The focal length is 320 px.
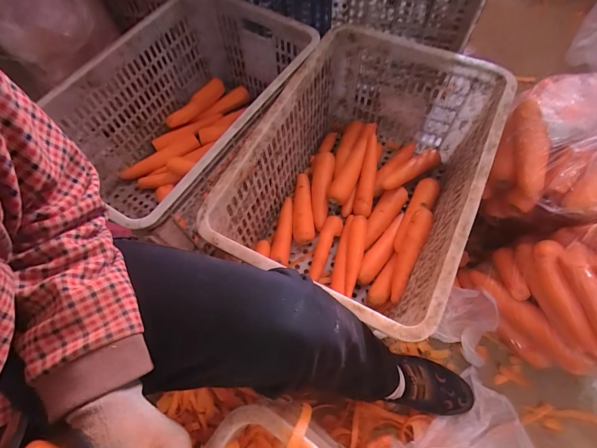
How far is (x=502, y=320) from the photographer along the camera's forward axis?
58.2cm

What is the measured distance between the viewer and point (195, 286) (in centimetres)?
29.5

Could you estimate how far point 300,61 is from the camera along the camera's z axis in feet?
1.86

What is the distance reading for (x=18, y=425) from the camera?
0.991 ft

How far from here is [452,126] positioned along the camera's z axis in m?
0.69

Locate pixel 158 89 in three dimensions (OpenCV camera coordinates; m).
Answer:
(-0.328, -0.316, 0.757)

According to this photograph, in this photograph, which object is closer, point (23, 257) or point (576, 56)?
point (23, 257)

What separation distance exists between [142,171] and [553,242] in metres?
0.85

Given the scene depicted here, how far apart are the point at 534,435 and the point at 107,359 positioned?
0.70 m

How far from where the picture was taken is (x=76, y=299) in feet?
0.87

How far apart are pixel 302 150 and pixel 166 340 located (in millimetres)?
530

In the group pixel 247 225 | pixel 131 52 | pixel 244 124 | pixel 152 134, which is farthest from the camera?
pixel 152 134

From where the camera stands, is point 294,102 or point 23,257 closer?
point 23,257

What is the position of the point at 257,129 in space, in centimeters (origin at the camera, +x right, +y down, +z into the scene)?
(-6.5, -15.3, 52.1)

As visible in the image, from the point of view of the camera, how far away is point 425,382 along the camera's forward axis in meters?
0.56

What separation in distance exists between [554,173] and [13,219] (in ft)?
2.18

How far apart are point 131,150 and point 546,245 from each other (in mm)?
872

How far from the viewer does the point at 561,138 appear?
494mm

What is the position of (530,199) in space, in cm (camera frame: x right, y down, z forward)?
(37.6, -3.9, 52.4)

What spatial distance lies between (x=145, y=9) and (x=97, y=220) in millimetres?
775

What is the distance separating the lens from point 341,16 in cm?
67.0

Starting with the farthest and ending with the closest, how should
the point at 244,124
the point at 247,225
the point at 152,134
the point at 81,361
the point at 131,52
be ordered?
the point at 152,134 → the point at 131,52 → the point at 247,225 → the point at 244,124 → the point at 81,361

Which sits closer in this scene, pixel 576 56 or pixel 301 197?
pixel 301 197
